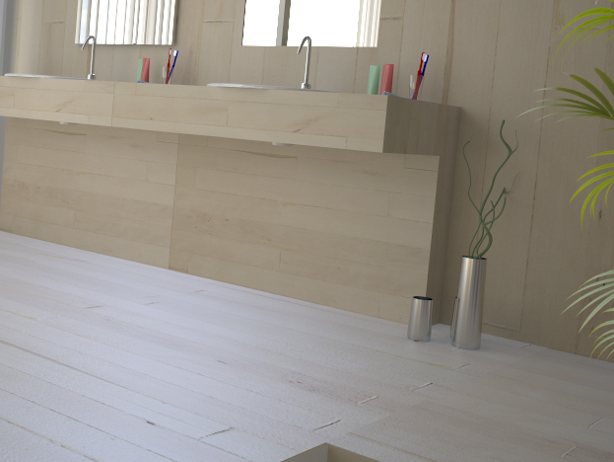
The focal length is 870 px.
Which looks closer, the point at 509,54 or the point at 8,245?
the point at 509,54

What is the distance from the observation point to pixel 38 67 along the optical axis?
439cm

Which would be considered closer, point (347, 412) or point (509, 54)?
point (347, 412)

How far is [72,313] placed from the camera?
9.09 ft

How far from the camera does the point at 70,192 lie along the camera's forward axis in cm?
409

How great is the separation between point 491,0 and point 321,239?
1046mm

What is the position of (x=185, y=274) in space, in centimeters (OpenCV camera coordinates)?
(-51, 18, 367)

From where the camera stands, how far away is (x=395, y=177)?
10.2 feet

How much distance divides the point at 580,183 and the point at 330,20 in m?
1.15

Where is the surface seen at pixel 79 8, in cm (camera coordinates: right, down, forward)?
(-112, -109, 417)

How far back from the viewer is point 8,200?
4.36 metres

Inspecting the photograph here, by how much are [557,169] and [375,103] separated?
26.9 inches

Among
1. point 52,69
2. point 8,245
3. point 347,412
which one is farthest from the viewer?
point 52,69

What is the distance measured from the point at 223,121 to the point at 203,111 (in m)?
0.10

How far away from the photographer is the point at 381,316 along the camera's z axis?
3.18 meters

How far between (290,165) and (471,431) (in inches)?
61.6

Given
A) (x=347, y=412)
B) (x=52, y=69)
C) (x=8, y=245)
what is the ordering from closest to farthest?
(x=347, y=412) → (x=8, y=245) → (x=52, y=69)

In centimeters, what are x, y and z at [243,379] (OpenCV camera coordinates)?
(-16, 38, 225)

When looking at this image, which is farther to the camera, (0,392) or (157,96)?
(157,96)

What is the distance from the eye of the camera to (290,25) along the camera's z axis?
11.5 feet

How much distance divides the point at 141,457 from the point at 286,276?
177 cm

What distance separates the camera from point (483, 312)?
10.2 feet

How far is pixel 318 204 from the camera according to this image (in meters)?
3.31
